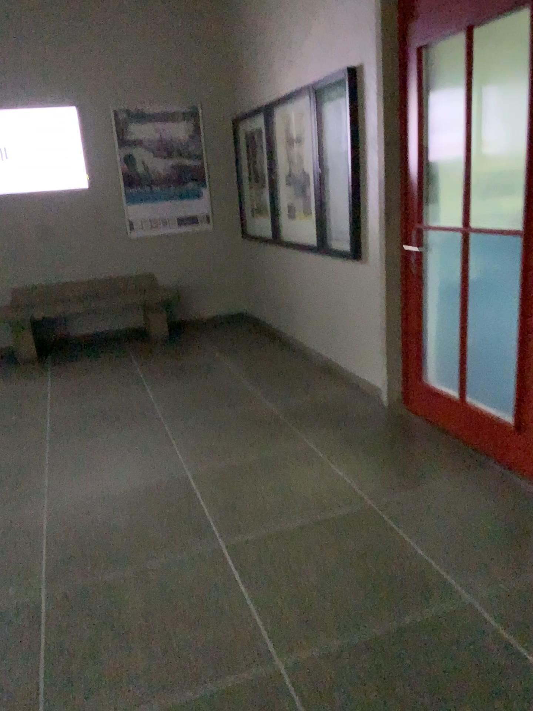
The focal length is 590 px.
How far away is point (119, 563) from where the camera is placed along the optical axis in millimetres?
2350

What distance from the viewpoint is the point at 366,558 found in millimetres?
2256

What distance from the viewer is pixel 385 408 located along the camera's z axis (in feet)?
12.1

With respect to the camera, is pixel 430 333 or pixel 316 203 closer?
pixel 430 333

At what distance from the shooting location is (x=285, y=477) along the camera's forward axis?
2.92 meters

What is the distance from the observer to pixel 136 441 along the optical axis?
11.5 feet

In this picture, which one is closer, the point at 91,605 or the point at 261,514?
the point at 91,605

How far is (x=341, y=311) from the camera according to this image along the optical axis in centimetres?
416

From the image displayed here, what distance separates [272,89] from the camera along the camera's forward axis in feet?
15.6

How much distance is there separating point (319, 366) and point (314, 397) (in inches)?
25.1

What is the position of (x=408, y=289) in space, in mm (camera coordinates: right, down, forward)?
(823, -339, 3396)

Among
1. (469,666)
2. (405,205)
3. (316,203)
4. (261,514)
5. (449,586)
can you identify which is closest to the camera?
(469,666)

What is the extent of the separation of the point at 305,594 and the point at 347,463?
1013 millimetres

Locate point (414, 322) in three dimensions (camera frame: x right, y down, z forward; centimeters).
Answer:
(86, -15, 341)

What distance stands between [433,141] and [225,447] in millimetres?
1970

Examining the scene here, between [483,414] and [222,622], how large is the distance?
1.66 m

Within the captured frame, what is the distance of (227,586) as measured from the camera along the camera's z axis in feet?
7.11

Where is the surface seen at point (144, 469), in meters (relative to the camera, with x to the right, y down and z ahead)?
(-0.64, 0.65, 3.13)

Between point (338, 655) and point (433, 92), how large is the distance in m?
2.55

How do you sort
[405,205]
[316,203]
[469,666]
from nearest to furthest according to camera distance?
[469,666], [405,205], [316,203]

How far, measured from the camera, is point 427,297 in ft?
10.7

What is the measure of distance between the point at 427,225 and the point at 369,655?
2167 millimetres

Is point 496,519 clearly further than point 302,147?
No
